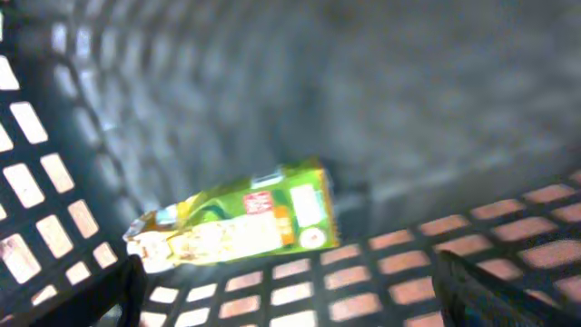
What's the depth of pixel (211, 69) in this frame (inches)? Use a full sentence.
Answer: Measured from the camera, pixel (211, 69) is 7.8 inches away.
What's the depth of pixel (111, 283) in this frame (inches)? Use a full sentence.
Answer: Measured from the camera, pixel (111, 283) is 3.1 inches away.
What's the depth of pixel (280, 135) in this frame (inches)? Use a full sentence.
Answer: Measured from the camera, pixel (280, 135) is 8.2 inches away.
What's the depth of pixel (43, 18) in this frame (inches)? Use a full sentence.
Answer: Measured from the camera, pixel (43, 18) is 7.5 inches away.
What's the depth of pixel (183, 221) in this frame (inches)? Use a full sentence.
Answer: Measured from the camera, pixel (183, 221) is 7.4 inches away.
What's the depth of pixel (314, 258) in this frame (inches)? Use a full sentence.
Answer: Measured from the camera, pixel (314, 258) is 8.2 inches away.
